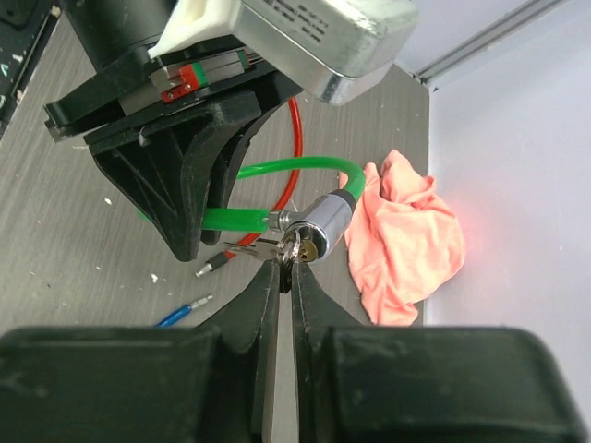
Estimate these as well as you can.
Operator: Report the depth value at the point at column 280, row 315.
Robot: 52.6 centimetres.
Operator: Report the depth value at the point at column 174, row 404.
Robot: 3.2 centimetres.
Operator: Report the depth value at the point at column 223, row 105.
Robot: 12.6 centimetres.
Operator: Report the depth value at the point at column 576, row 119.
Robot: 60.5 centimetres.
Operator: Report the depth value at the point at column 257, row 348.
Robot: 7.0 centimetres.
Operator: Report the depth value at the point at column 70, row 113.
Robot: 15.8 centimetres.
